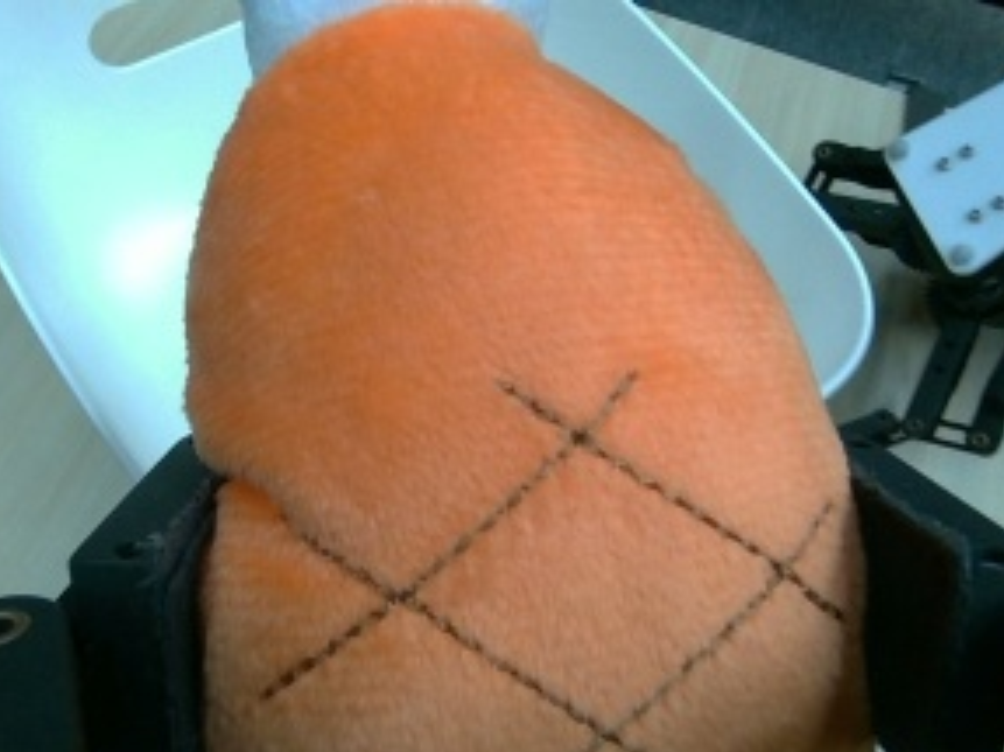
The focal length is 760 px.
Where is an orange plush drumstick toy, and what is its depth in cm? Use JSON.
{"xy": [498, 456], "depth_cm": 5.9}
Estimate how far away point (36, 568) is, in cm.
30.2
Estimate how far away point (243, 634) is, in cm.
6.4
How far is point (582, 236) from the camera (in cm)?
6.1
